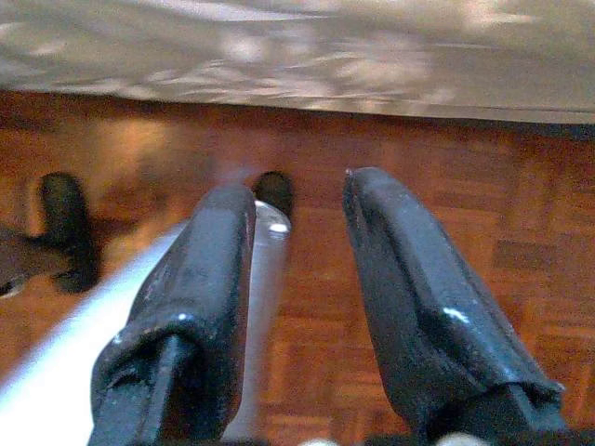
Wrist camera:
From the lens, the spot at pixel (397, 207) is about 2.9 in away.
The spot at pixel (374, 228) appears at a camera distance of 3.0 in.
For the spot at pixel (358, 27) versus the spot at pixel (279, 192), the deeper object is the spot at pixel (279, 192).
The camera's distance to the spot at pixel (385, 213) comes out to 2.8 in.
